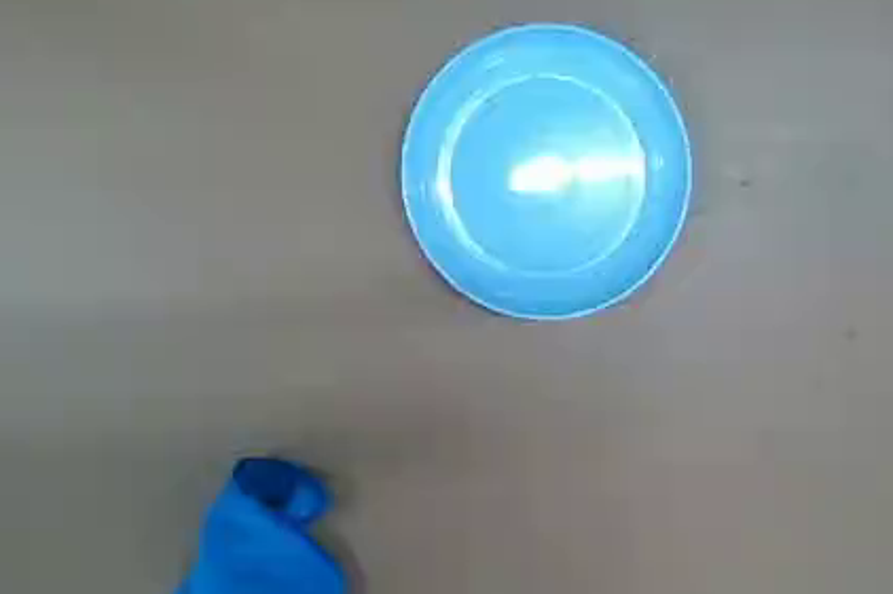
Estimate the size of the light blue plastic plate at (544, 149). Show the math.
Physical span ≈ 19.7 cm
Edge pixels: (547, 26), (547, 318)
Apparent span = 318 - 26 = 292 px
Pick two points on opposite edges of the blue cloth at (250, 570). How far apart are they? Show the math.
Physical span ≈ 10.8 cm
Edge pixels: (195, 562), (345, 586)
Apparent span = sqrt((345 - 195)^2 + (586 - 562)^2) = 152 px
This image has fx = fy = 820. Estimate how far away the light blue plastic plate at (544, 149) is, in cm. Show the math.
Depth = focal length * physical span / apparent span = 820 * 19.7 / 292 = 55.3 cm
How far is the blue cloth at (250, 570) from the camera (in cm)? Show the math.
Depth = focal length * physical span / apparent span = 820 * 10.8 / 152 = 58.3 cm
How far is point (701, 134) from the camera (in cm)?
57.9
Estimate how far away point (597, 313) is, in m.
0.599
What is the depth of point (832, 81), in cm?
57.4
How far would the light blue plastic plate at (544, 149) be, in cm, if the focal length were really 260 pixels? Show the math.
Depth = focal length * physical span / apparent span = 260 * 19.7 / 292 = 17.5 cm
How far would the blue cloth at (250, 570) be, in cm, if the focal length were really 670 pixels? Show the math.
Depth = focal length * physical span / apparent span = 670 * 10.8 / 152 = 47.6 cm
